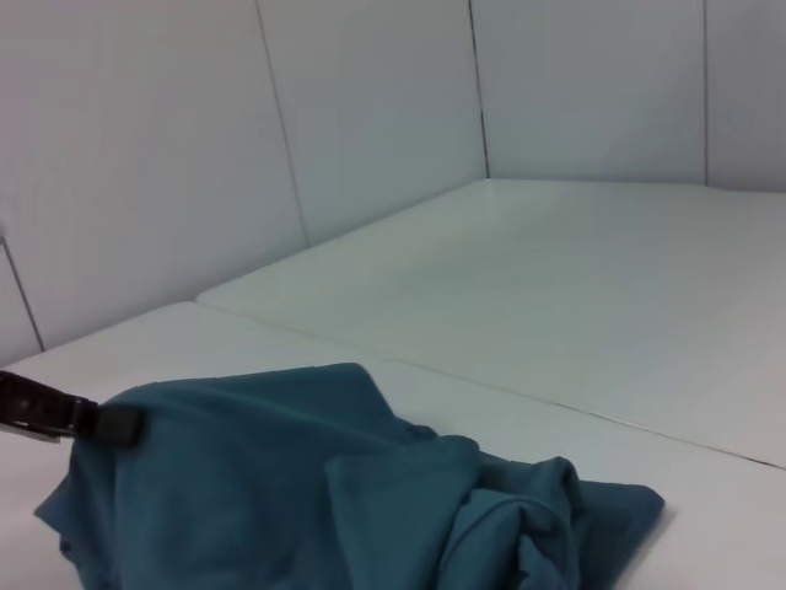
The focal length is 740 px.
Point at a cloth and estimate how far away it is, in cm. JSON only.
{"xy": [285, 479], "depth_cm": 40.8}
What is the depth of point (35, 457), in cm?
61.5
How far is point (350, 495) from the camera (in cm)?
39.6
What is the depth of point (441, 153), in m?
1.197
